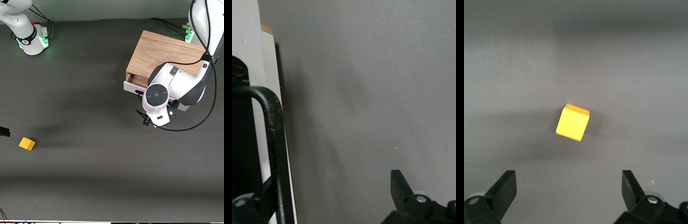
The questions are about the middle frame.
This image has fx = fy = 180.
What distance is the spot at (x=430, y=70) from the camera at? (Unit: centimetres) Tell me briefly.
Maybe 23 centimetres.
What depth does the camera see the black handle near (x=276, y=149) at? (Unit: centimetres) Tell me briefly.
Close to 12 centimetres.
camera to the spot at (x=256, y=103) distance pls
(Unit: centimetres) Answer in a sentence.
It's roughly 15 centimetres from the lens.
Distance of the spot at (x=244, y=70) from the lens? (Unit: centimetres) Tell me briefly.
Somewhere near 14 centimetres.
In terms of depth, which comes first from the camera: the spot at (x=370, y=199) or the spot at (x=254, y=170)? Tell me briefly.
the spot at (x=254, y=170)
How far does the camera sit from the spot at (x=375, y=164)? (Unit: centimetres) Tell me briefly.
27 centimetres or so.
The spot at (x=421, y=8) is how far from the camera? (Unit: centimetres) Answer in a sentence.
I'd say 23 centimetres.
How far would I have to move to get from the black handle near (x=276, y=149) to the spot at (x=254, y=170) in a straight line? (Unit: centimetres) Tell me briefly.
~5 centimetres
